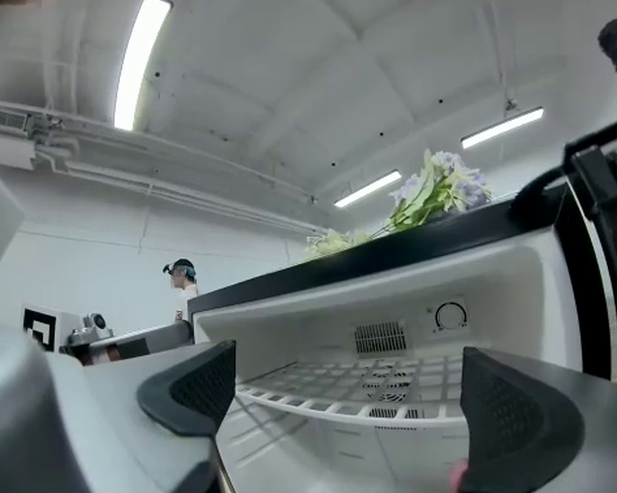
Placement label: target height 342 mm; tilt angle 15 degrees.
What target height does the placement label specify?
342 mm
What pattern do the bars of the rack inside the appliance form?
Grid
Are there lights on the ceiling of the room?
Yes, there are.
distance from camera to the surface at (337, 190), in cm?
about 440.6 centimeters
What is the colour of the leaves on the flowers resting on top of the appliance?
Green
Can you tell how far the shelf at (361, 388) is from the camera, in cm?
about 20.5 centimeters
